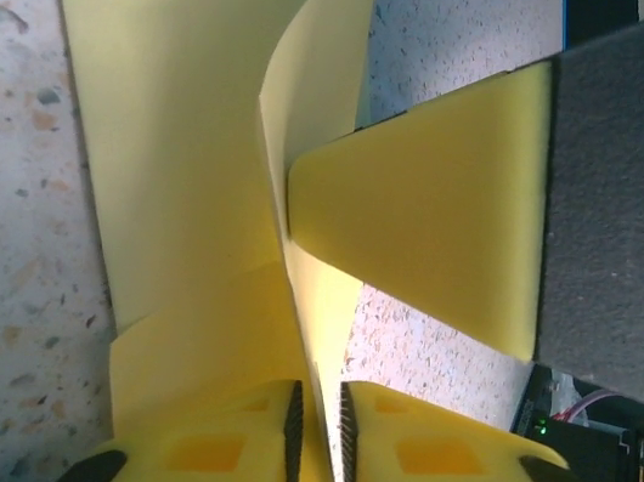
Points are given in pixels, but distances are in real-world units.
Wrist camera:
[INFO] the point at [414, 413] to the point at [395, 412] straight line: 3 millimeters.
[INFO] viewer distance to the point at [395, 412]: 76 millimeters.
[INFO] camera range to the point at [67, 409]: 72 millimeters.
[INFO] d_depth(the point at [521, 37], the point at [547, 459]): 247 millimeters.
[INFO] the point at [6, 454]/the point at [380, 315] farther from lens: The point at [380, 315].
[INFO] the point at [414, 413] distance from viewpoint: 76 millimeters.
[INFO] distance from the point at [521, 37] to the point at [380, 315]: 247 millimeters.
